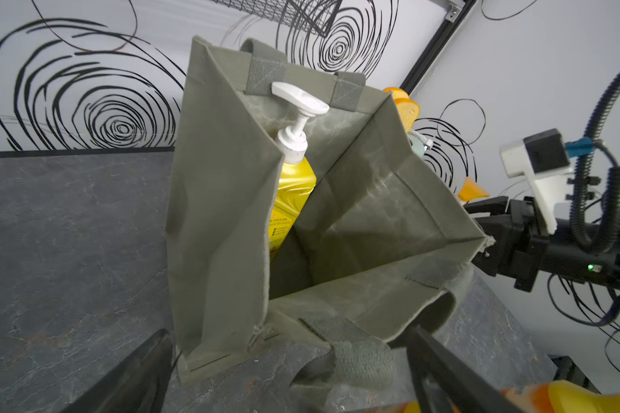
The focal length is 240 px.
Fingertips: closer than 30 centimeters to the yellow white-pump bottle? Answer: Yes
